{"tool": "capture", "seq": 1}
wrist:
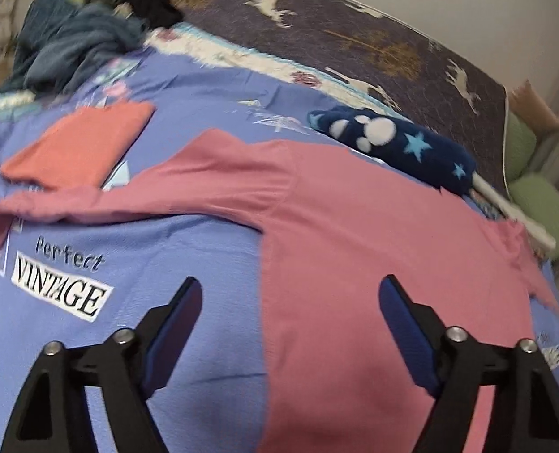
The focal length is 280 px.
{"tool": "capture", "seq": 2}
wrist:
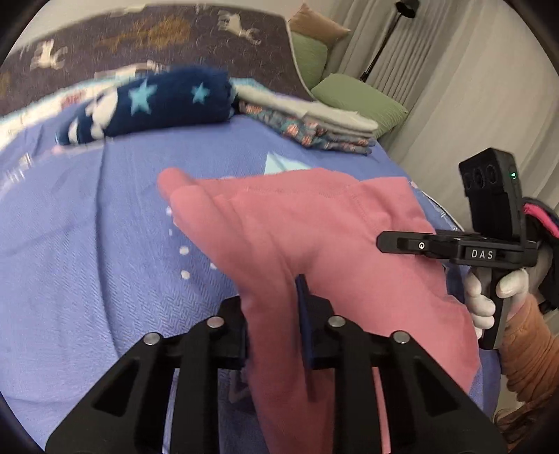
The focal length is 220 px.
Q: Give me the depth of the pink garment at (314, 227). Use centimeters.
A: 16 centimetres
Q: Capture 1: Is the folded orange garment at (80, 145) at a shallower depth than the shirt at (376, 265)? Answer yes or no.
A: no
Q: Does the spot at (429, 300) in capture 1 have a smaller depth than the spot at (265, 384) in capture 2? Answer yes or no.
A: no
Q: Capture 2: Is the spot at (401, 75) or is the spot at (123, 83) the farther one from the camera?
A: the spot at (401, 75)
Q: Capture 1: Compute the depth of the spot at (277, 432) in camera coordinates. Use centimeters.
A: 12 centimetres
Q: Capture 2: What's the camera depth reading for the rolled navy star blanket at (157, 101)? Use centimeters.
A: 23 centimetres
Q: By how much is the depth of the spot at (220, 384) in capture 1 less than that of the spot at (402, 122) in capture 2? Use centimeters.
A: 87 centimetres
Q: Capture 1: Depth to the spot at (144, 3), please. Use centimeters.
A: 70 centimetres
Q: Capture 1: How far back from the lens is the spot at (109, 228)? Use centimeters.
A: 22 centimetres
